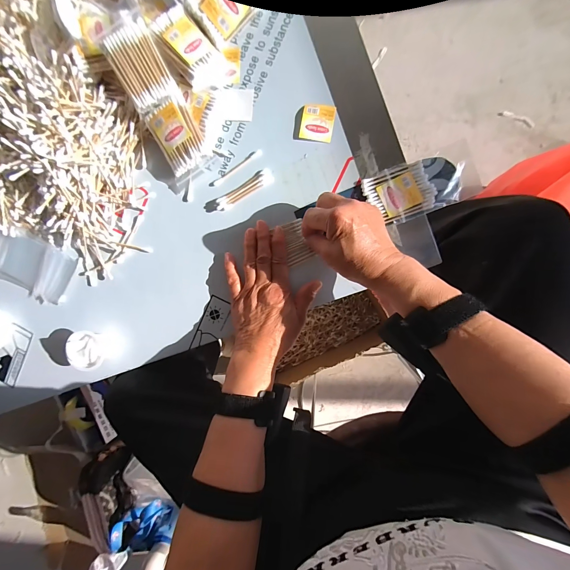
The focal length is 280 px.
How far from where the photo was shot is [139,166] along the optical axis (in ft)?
1.256

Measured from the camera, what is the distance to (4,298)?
1.385ft

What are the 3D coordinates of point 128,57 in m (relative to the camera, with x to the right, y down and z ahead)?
(-0.179, -0.261, 0.327)

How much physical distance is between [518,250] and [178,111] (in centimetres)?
41.5

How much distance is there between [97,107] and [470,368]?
0.502m

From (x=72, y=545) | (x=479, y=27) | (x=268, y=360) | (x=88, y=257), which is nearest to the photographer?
(x=268, y=360)

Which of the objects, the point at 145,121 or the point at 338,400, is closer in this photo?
the point at 145,121

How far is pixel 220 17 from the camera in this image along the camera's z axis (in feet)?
1.120

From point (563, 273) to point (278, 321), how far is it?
300 millimetres

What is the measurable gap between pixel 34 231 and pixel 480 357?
556mm

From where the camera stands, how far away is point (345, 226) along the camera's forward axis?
0.908 ft

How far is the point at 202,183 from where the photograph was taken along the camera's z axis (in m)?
0.373

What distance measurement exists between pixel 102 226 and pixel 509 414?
484mm

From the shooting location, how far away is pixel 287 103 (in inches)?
14.12

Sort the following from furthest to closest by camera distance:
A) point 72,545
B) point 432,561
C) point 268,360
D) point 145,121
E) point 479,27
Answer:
point 72,545
point 479,27
point 145,121
point 268,360
point 432,561

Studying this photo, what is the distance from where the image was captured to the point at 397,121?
79.2 cm

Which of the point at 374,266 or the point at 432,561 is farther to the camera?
the point at 374,266

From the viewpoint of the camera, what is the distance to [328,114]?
13.85 inches

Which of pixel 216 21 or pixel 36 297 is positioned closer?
pixel 216 21

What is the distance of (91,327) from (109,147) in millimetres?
248

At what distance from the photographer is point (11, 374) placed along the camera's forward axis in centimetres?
42.0

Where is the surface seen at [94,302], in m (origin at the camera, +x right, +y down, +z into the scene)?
(-0.273, 0.025, 0.402)

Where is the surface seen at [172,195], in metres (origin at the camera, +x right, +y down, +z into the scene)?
(-0.150, -0.119, 0.378)
